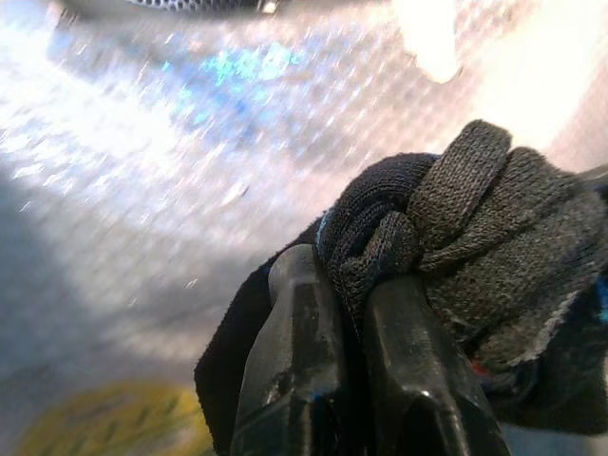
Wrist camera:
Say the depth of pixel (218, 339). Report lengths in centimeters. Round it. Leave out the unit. 11
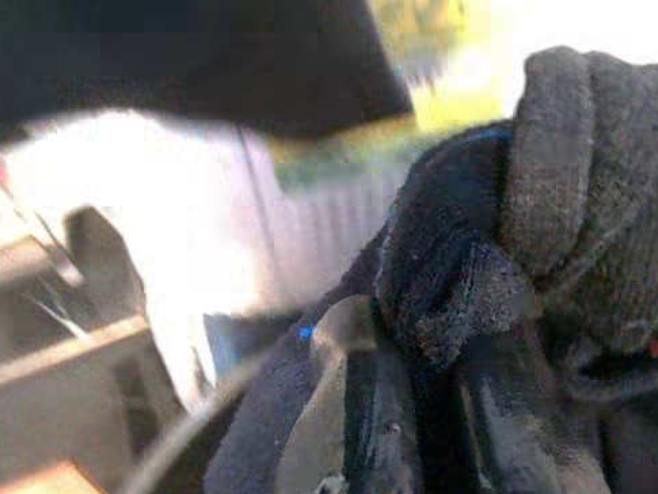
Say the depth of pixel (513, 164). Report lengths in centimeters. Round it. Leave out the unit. 8
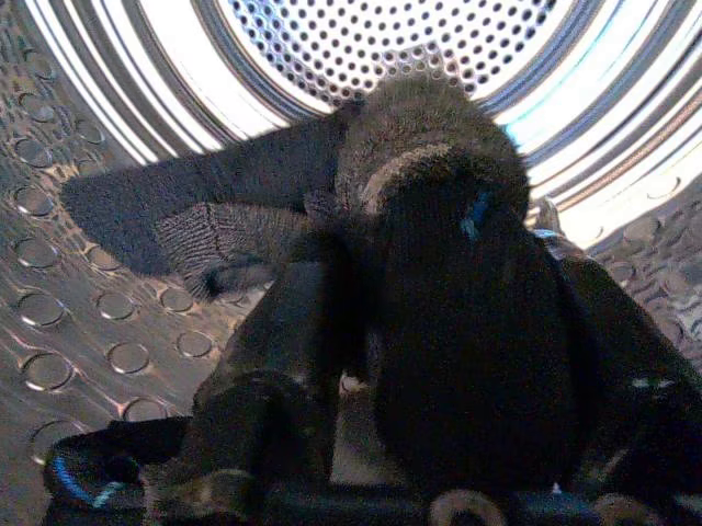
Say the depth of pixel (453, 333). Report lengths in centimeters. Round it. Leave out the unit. 6
